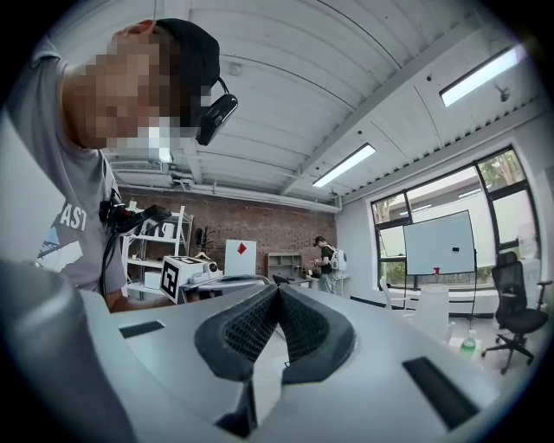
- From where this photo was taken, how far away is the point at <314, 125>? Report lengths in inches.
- It's 58.9 inches away.
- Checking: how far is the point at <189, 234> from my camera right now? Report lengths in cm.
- It's about 233.8 centimetres away.
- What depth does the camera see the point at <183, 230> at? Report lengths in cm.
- It's roughly 237.4 centimetres from the lens.
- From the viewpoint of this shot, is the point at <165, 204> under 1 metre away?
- no
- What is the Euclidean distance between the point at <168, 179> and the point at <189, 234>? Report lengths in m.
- Roughly 1.187 metres.
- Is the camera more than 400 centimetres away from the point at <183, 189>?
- no
